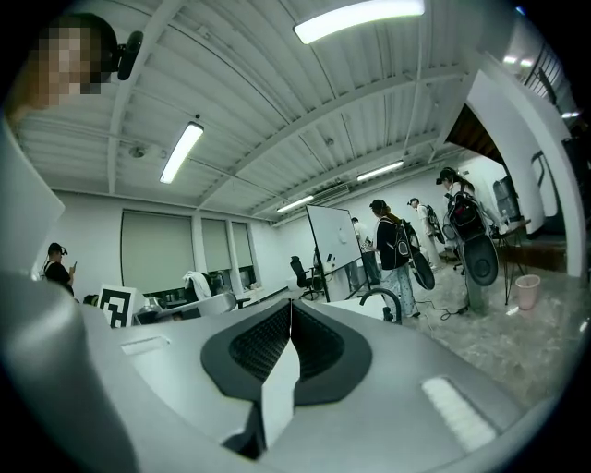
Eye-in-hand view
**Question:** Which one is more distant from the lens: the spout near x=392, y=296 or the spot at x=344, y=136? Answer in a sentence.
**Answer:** Ranking the spout near x=392, y=296 and the spot at x=344, y=136 by depth, the farther comes out as the spot at x=344, y=136.

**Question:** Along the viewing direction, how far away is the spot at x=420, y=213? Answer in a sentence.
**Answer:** From the lens, the spot at x=420, y=213 is about 2.47 metres away.

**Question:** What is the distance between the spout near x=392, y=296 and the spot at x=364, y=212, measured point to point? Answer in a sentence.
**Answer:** Between the spout near x=392, y=296 and the spot at x=364, y=212, the distance is 3.84 metres.

